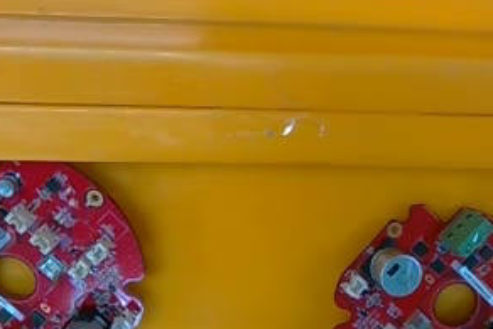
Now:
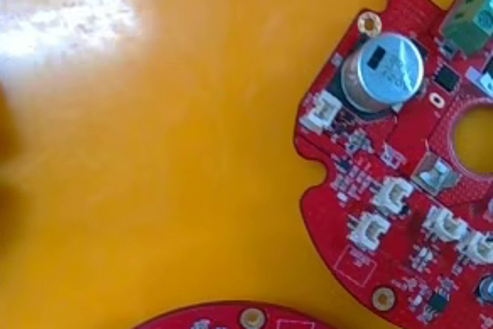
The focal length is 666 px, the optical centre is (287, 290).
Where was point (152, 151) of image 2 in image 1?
[243, 281]
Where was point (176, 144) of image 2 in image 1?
[258, 279]
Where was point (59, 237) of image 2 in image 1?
[175, 323]
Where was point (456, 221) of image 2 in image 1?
out of view
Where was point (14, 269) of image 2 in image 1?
out of view
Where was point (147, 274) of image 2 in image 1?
out of view
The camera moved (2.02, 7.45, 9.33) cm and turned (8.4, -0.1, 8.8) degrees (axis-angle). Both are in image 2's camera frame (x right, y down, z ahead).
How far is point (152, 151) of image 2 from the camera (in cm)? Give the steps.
Same point in image 1: (243, 281)
Lens distortion: small
Corrected for the turn = (243, 281) rotated by (-8.4, 0.1, -8.8) degrees = (250, 386)
Disparity in y = 386 - 151 = 235 px
Pixels from centre = 386 - 290 = 96 px
Depth = (focal length * move down - pixels from centre * move ahead) / disparity = (666 * 7.45 - 96 * 9.33) / 235 = (4961.7 - 895.68) / 235 = 4066.02 / 235 = 17.3 cm
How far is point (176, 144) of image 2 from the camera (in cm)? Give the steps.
Same point in image 1: (258, 279)
Lens distortion: small
Corrected for the turn = (258, 279) rotated by (-8.4, 0.1, -8.8) degrees = (265, 381)
Disparity in y = 381 - 144 = 237 px
Pixels from centre = 381 - 290 = 91 px
Depth = (focal length * move down - pixels from centre * move ahead) / disparity = (666 * 7.45 - 91 * 9.33) / 237 = (4961.7 - 849.03) / 237 = 4112.67 / 237 = 17.4 cm
